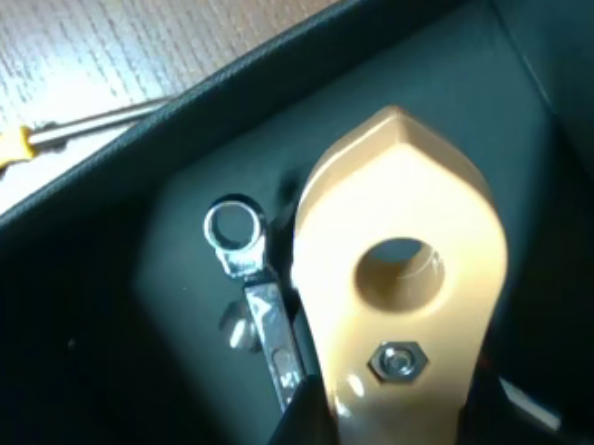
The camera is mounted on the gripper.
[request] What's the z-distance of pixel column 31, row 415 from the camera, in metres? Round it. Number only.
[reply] 0.18
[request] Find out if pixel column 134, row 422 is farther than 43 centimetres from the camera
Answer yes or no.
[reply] No
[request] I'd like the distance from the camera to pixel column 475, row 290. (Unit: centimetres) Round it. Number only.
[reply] 7
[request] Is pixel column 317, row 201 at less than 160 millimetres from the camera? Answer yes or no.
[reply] Yes
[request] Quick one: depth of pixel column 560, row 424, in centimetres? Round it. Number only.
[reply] 19
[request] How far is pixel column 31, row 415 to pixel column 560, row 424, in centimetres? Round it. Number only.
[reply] 16
